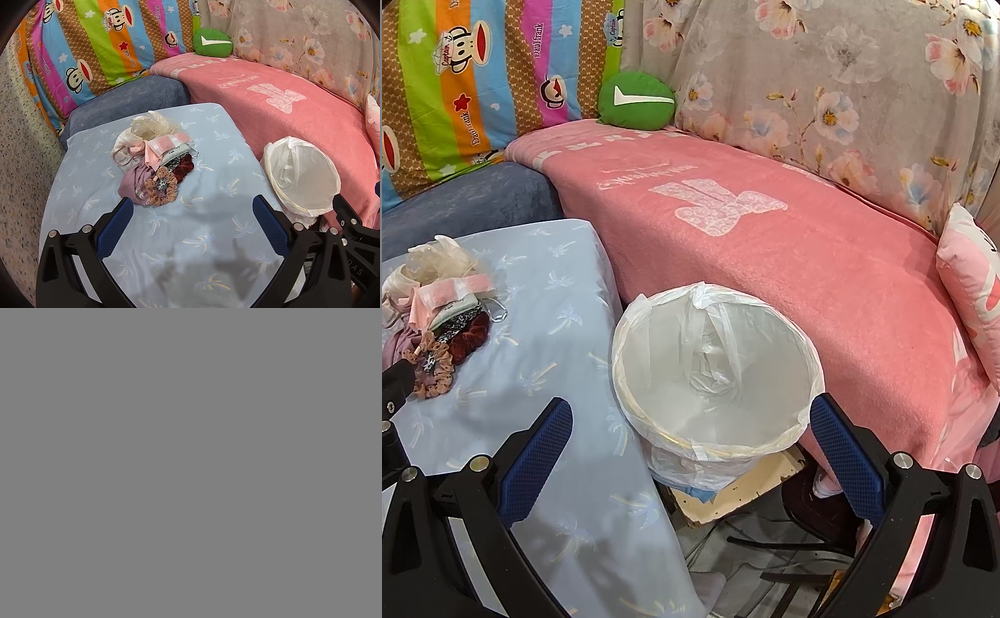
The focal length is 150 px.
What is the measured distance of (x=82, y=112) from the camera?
653 millimetres

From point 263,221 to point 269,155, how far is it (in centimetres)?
28.1

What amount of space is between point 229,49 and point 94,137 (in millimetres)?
1223

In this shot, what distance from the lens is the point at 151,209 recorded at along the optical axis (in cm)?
27.3

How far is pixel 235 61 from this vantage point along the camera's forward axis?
2.913 feet

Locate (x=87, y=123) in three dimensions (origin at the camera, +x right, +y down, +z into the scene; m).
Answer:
(-0.511, -0.152, 0.565)

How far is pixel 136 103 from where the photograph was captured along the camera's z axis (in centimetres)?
67.9

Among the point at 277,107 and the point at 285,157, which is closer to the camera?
the point at 285,157

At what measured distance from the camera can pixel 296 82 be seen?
0.608m

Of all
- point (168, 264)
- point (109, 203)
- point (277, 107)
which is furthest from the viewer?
point (277, 107)

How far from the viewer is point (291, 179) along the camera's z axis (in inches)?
17.47

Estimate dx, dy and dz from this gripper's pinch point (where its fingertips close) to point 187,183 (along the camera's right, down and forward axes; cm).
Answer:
(-1.2, 2.7, 18.3)

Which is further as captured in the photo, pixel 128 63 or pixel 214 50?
pixel 214 50

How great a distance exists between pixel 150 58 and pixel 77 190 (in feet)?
3.311

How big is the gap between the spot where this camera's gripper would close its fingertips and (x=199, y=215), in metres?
0.155

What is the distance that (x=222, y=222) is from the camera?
9.75 inches

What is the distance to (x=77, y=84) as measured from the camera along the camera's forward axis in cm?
62.5

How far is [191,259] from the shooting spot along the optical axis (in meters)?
0.204

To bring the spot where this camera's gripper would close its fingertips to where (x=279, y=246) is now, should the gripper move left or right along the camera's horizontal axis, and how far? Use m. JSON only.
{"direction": "right", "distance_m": 0.050}

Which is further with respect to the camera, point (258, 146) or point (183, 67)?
point (183, 67)

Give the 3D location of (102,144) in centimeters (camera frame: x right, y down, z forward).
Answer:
(-31.8, -3.7, 43.7)

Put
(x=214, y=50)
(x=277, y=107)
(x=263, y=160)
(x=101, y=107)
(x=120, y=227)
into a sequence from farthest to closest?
(x=214, y=50), (x=101, y=107), (x=277, y=107), (x=263, y=160), (x=120, y=227)

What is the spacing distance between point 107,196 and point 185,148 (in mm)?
220

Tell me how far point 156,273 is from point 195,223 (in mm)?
124

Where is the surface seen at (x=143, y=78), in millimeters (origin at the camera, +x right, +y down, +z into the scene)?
(-367, -559, 924)

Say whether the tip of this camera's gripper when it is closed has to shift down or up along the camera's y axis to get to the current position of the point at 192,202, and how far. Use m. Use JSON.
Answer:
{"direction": "down", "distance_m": 0.061}

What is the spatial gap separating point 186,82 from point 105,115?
0.462 meters
